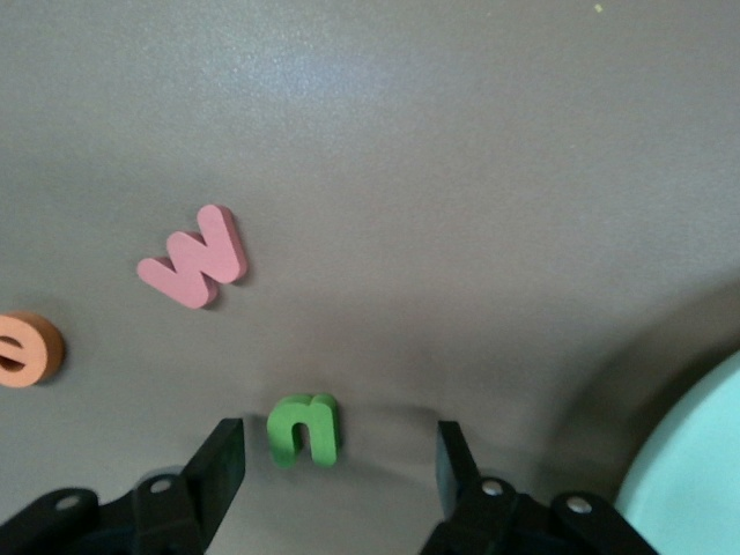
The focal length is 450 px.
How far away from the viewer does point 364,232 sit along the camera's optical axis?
0.149m

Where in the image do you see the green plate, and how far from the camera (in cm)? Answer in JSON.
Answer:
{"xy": [694, 464], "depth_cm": 14.7}

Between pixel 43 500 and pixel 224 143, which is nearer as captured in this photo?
pixel 43 500

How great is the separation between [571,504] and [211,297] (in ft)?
0.397

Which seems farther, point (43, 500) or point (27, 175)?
point (27, 175)

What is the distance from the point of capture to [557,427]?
154mm

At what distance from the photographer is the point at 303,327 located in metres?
0.155

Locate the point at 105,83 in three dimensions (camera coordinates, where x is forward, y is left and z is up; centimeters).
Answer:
(14.7, 8.9, 6.5)

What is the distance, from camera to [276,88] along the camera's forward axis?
0.144m

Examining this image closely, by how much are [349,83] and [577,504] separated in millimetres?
133

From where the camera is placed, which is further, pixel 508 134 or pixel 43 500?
pixel 508 134

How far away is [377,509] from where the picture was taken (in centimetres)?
16.3

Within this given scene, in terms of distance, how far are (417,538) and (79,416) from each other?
0.134 metres

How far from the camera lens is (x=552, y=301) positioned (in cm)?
14.8

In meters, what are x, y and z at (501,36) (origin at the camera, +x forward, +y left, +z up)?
(0.138, -0.040, 0.075)

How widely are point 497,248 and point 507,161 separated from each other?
0.028 metres

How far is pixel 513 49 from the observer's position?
13.8cm

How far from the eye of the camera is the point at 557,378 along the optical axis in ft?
0.498
